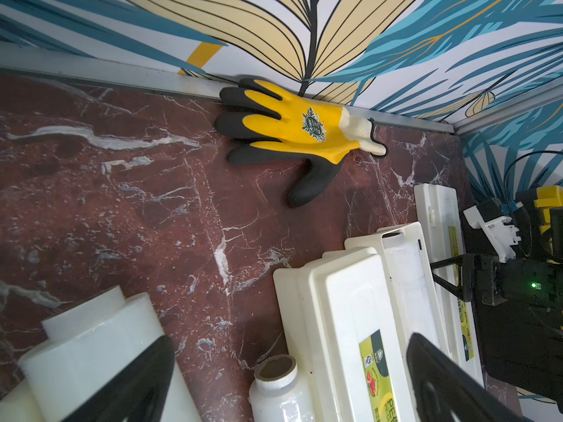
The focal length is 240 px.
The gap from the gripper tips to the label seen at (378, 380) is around 0.160 m.
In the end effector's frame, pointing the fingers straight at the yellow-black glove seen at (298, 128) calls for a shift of 0.012 m right and 0.042 m up.
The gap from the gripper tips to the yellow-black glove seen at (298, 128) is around 0.241 m.
